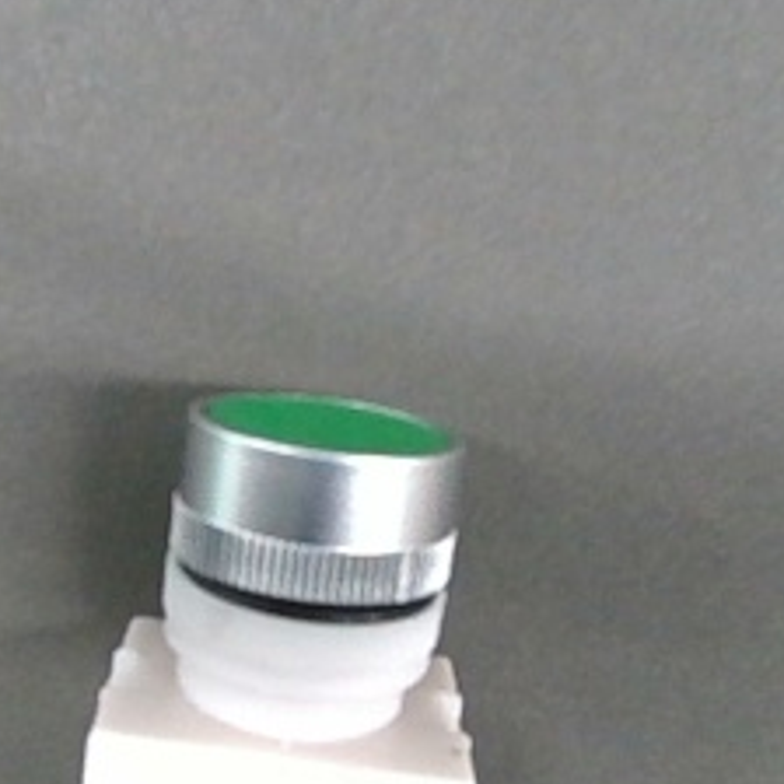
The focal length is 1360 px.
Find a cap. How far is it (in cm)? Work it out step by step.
Pixel: (316, 498)
Opposite edges: (182, 478), (455, 524)
Size in the image = √((455 − 182)² + (524 − 478)²) = 277 px
Actual size ≈ 2.7 cm
Depth = focal length × actual size / size in the image = 1360 × 2.7 / 277 = 13.3 cm
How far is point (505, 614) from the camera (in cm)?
15.4
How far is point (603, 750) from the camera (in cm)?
15.9
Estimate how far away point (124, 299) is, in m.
0.142
